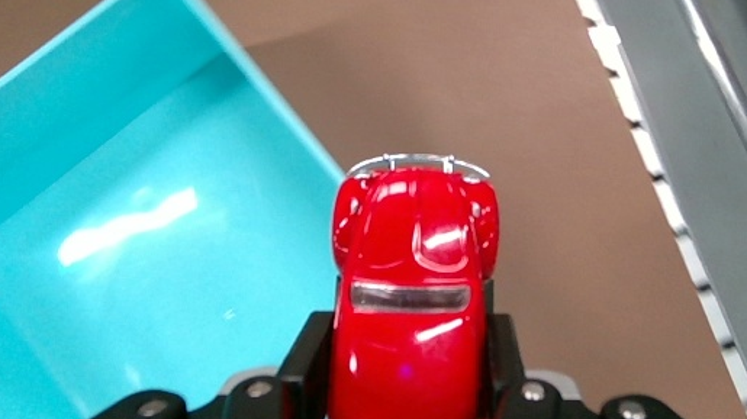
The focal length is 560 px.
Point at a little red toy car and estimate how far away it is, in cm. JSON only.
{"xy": [415, 215], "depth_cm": 14.3}
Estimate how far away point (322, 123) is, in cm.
38.9
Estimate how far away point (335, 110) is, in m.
0.390
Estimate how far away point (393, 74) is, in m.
0.395
